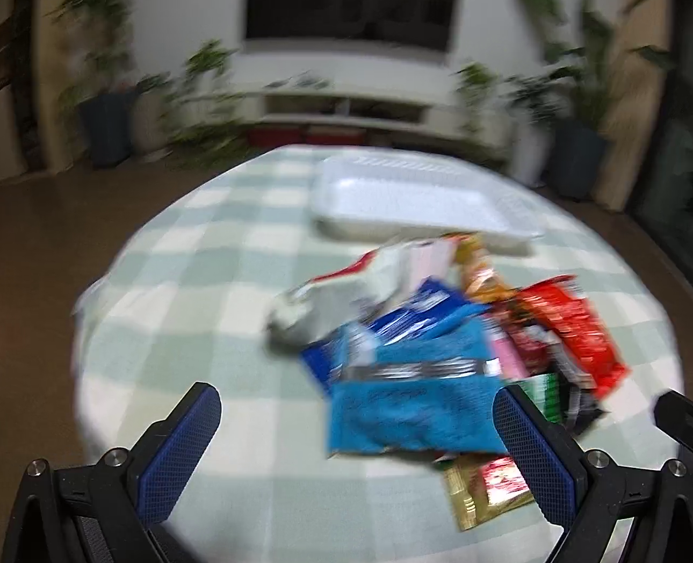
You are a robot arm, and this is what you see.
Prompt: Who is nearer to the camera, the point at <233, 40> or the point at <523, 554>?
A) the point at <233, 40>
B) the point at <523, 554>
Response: B)

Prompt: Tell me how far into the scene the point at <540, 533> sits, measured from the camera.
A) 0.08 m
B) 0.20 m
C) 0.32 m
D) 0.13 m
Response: D)

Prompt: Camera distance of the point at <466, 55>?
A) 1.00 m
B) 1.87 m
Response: B)

